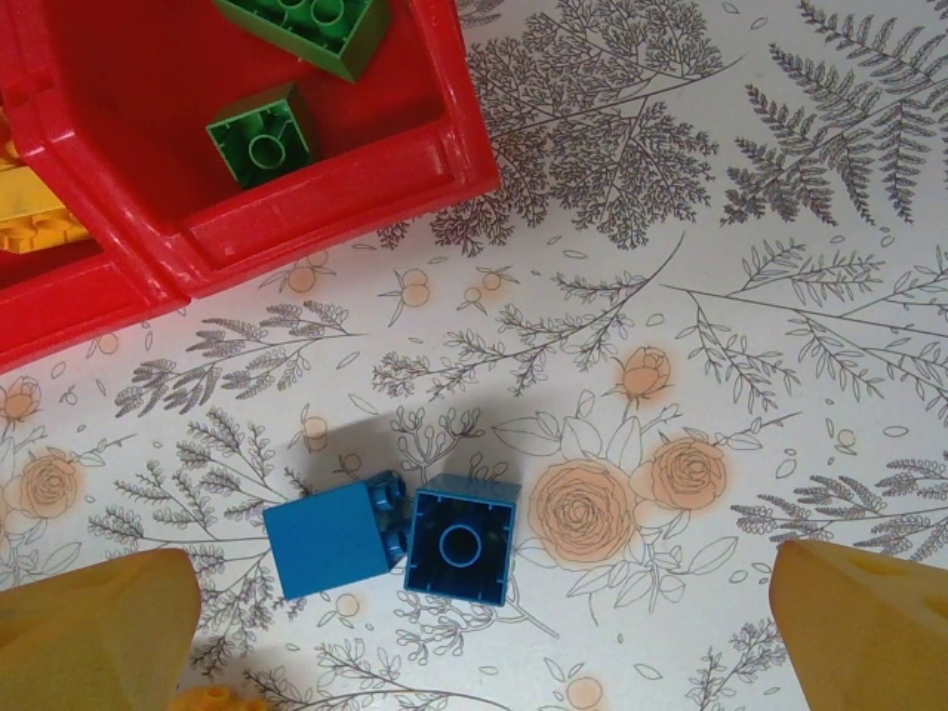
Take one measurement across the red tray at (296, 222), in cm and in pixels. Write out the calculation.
True span: about 13.8 cm
Edges: (49, 185), (496, 185)
Apparent span = 496 - 49 = 447 px
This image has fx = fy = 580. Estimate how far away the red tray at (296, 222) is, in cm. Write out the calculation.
Distance = focal length * true span / apparent span = 580 * 13.8 / 447 = 17.9 cm
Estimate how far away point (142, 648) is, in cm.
8.0
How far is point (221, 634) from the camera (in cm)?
22.8
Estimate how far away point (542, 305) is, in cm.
22.2
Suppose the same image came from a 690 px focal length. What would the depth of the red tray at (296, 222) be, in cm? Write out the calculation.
Distance = focal length * true span / apparent span = 690 * 13.8 / 447 = 21.3 cm
